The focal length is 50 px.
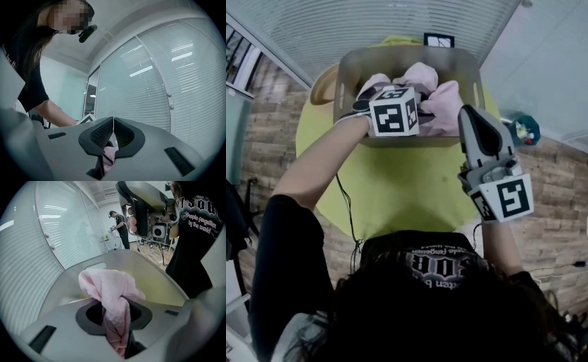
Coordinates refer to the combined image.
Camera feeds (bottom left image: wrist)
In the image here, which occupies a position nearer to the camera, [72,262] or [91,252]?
[72,262]

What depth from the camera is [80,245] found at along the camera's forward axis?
21.65 inches

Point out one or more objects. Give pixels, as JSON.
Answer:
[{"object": "pink cloth", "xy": [106, 283]}]

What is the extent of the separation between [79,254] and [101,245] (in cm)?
102.7

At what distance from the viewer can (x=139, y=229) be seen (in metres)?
0.102

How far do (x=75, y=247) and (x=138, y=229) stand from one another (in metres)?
0.585

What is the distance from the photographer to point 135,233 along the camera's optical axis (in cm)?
11.5

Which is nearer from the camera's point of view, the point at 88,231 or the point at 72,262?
the point at 72,262

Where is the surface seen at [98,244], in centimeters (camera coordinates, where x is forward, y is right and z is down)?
(116.1, -34.6, -62.9)

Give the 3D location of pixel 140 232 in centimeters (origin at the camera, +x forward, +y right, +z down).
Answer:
(10.9, 7.0, -9.7)

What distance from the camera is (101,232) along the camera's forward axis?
5.333 ft

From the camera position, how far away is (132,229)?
9.2cm

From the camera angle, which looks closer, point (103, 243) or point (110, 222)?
point (103, 243)

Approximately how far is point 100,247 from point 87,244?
642 mm

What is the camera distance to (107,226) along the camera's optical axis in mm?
2415

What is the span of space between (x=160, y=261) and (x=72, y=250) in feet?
6.703

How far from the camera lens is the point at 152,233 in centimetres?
10.5
